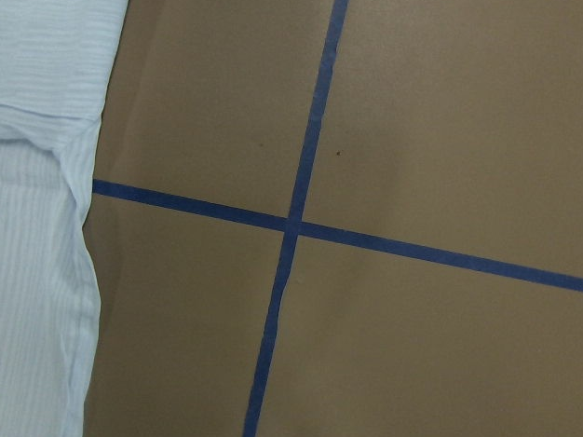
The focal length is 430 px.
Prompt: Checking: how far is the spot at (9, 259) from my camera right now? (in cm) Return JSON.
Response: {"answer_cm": 29.3}

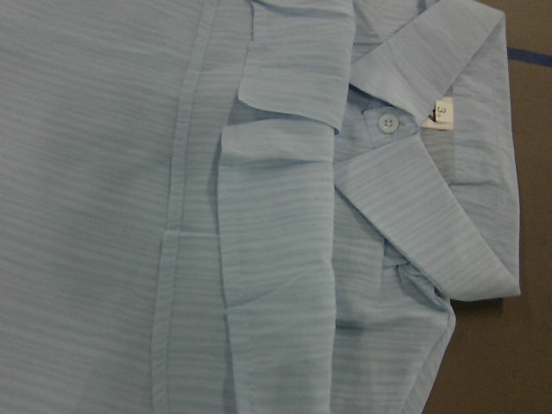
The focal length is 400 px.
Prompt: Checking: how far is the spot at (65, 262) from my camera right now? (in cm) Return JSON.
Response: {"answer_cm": 20.2}

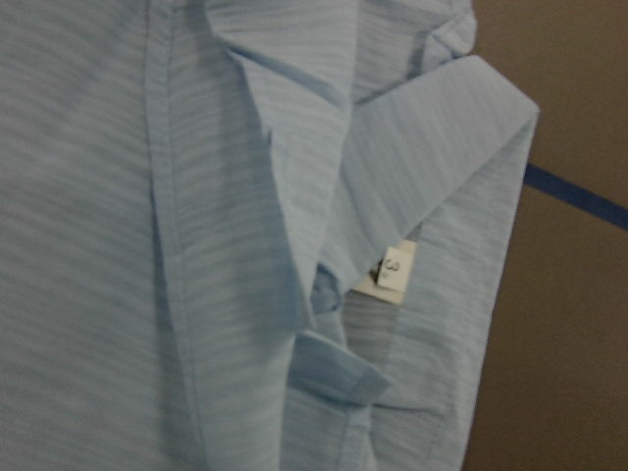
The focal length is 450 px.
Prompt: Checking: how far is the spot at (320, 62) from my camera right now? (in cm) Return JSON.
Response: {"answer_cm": 16.8}

